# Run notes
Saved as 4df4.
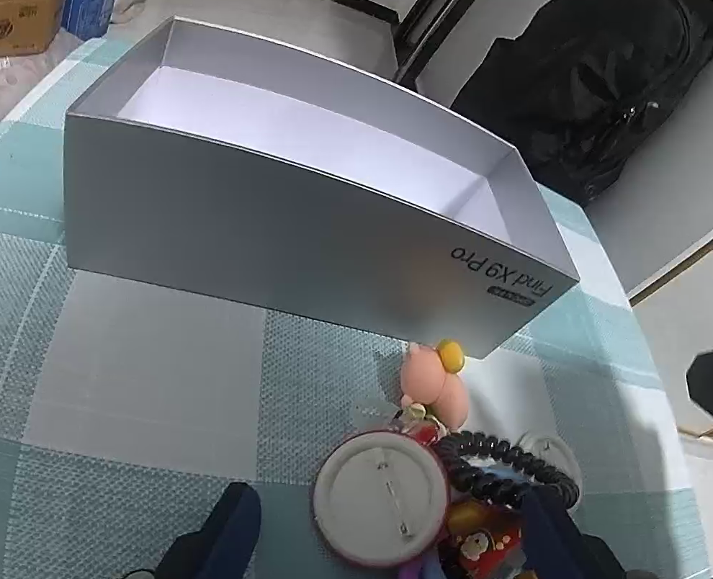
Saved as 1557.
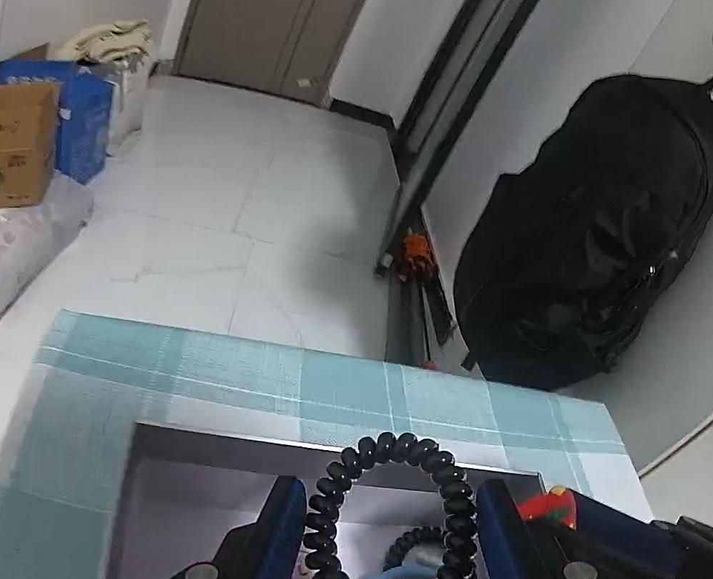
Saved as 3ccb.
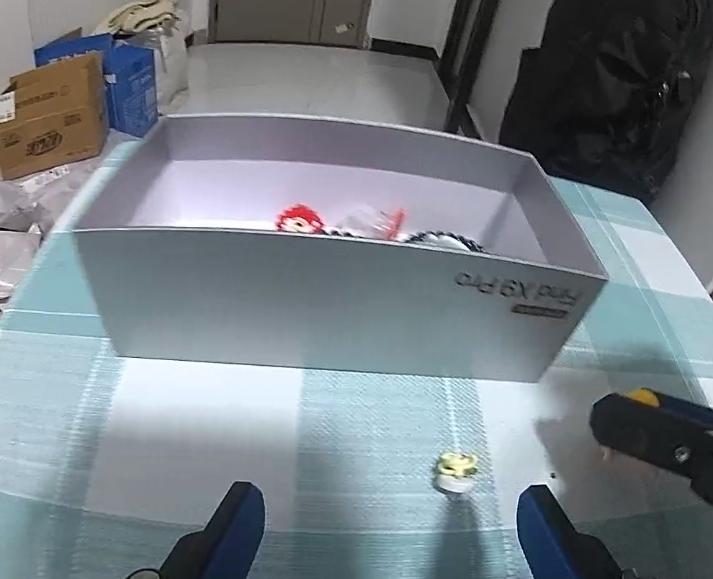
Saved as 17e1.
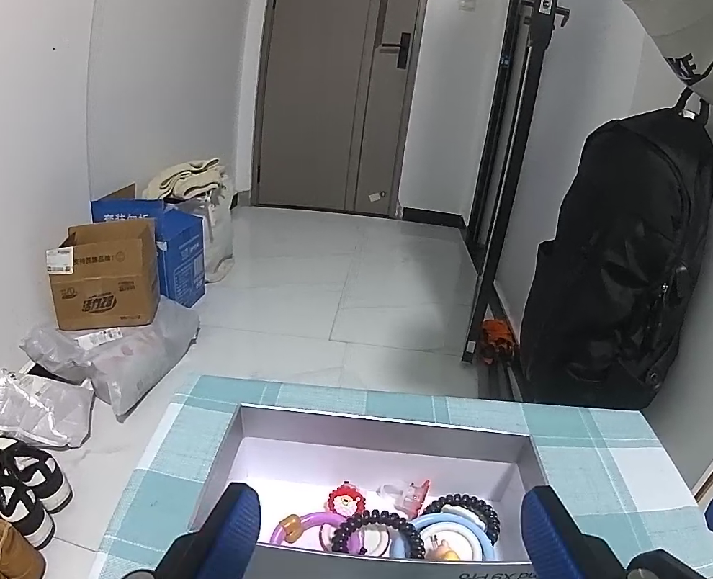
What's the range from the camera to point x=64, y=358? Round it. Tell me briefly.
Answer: Point x=64, y=358 is at a depth of 0.88 metres.
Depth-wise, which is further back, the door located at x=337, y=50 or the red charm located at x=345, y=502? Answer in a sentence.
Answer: Of the door located at x=337, y=50 and the red charm located at x=345, y=502, the one sitting further away is the door.
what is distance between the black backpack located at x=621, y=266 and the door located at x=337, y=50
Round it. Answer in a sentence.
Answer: The Euclidean distance from the black backpack located at x=621, y=266 to the door located at x=337, y=50 measures 2.18 metres.
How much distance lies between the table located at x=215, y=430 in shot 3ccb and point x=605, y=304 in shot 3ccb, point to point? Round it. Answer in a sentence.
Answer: A straight line from the table located at x=215, y=430 in shot 3ccb to point x=605, y=304 in shot 3ccb would be 0.21 metres long.
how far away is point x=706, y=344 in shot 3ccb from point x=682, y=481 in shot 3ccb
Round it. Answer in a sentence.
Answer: The 3D distance between point x=682, y=481 in shot 3ccb and point x=706, y=344 in shot 3ccb comes to 0.12 metres.
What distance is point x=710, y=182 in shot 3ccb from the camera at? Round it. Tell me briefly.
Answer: The depth of point x=710, y=182 in shot 3ccb is 0.38 metres.
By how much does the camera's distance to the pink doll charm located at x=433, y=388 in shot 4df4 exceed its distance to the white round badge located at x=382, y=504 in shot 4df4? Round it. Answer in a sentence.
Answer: The distance from the camera to the pink doll charm located at x=433, y=388 in shot 4df4 exceeds that to the white round badge located at x=382, y=504 in shot 4df4 by 0.03 metres.
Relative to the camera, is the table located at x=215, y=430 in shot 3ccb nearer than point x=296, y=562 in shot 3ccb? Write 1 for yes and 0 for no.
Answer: 0
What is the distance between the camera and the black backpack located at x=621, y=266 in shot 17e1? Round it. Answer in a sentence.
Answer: Relative to the camera, the black backpack located at x=621, y=266 in shot 17e1 sits at a depth of 0.45 metres.
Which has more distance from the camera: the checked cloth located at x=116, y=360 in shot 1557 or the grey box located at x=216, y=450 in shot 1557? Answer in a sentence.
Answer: Depth comparison of the grey box located at x=216, y=450 in shot 1557 and the checked cloth located at x=116, y=360 in shot 1557: the farther is the checked cloth.
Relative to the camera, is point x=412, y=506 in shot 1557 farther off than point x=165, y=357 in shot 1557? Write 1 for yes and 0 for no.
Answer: 0
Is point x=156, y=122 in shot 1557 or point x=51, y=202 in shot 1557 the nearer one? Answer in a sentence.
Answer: Comparing point x=156, y=122 in shot 1557 with point x=51, y=202 in shot 1557, the nearer to the camera is point x=51, y=202 in shot 1557.
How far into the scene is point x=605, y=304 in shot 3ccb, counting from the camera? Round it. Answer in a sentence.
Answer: The photo places point x=605, y=304 in shot 3ccb at a depth of 0.22 metres.
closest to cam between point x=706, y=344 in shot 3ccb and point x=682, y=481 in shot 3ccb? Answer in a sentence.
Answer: For point x=706, y=344 in shot 3ccb versus point x=682, y=481 in shot 3ccb, closer to the camera is point x=682, y=481 in shot 3ccb.
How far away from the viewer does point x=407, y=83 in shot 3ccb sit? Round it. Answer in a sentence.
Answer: From where the picture was taken, point x=407, y=83 in shot 3ccb is about 1.79 metres away.
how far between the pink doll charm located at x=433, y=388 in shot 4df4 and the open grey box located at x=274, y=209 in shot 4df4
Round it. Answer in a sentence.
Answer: In the real scene, the pink doll charm located at x=433, y=388 in shot 4df4 and the open grey box located at x=274, y=209 in shot 4df4 are separated by 0.08 metres, point to point.
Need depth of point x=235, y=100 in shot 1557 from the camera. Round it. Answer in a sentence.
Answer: Seen from the camera, point x=235, y=100 in shot 1557 lies at a depth of 1.93 metres.
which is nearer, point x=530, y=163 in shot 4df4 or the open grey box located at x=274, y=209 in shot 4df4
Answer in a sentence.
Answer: Between point x=530, y=163 in shot 4df4 and the open grey box located at x=274, y=209 in shot 4df4, the one more in the foreground is the open grey box located at x=274, y=209 in shot 4df4.
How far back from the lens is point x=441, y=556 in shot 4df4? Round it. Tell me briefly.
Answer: The depth of point x=441, y=556 in shot 4df4 is 0.12 metres.
